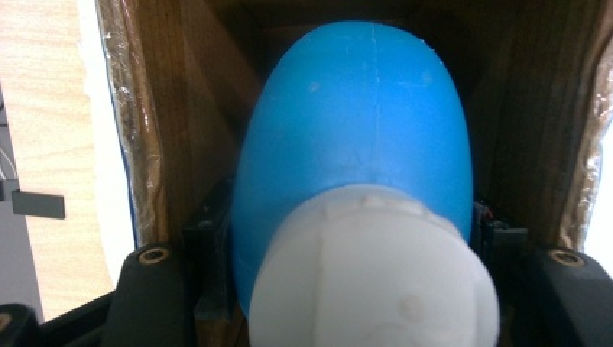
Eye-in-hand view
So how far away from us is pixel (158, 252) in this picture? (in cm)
7.0 centimetres
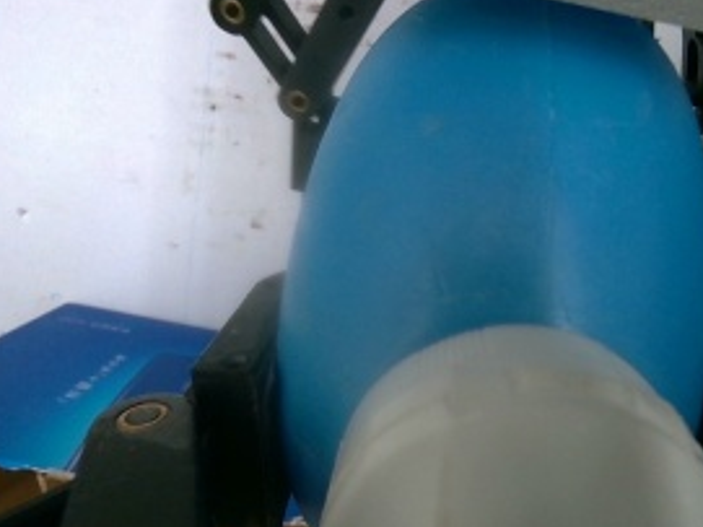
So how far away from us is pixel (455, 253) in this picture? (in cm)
6.7 centimetres
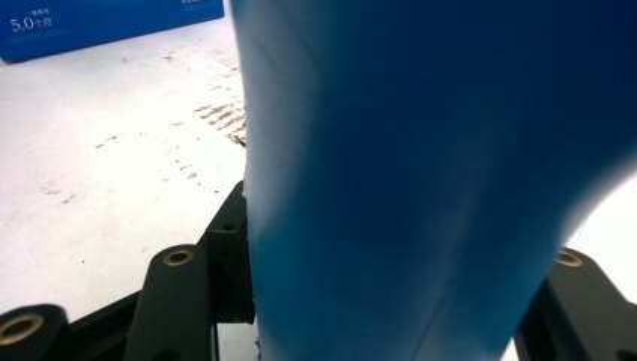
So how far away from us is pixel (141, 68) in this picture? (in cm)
31.6 centimetres
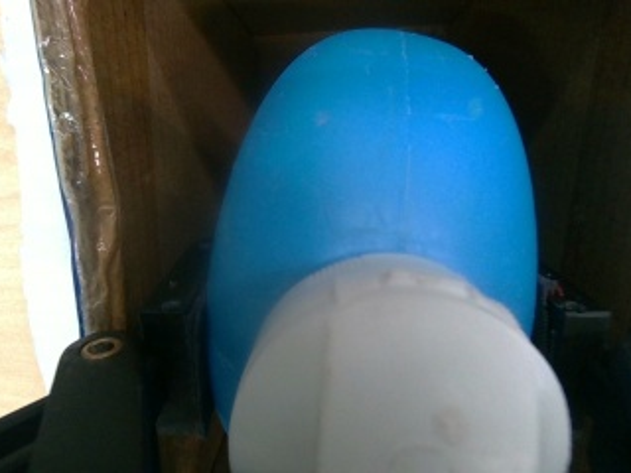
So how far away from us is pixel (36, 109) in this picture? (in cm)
23.1 centimetres
